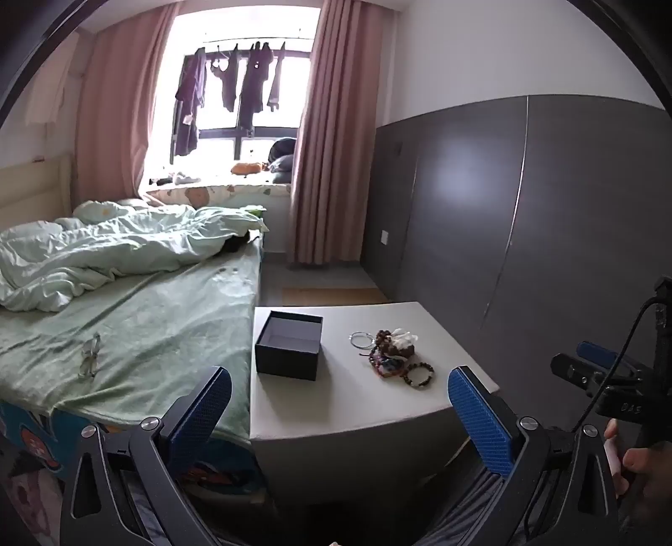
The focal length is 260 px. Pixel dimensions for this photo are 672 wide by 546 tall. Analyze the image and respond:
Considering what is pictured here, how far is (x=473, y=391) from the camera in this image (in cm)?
8.6

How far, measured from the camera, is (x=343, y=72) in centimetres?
138.2

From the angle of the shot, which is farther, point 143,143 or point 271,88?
point 271,88

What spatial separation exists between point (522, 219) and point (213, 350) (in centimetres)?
93.2

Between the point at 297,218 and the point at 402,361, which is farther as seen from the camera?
the point at 297,218

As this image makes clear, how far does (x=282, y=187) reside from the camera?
183.1cm

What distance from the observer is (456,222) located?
39.60 inches

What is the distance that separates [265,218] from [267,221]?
27mm

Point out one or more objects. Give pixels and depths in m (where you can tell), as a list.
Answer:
- crumpled duvet [105,248]
- bed [147,319]: 0.481 m
- white side table [336,403]: 0.372 m
- dark box [289,347]: 0.409 m
- thin silver bangle [360,339]

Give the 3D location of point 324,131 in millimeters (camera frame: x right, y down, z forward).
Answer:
(-100, -1140, 1578)

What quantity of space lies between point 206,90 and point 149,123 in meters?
0.971

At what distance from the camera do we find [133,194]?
1.388 metres

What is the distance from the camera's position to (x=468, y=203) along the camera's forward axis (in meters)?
0.919

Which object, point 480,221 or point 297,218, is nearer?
point 480,221

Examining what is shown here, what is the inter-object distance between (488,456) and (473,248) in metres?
1.007

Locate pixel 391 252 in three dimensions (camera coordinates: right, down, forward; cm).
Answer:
(34.5, -25.5, 163.4)

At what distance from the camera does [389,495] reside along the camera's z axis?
53.7cm

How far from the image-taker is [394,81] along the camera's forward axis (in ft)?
4.786
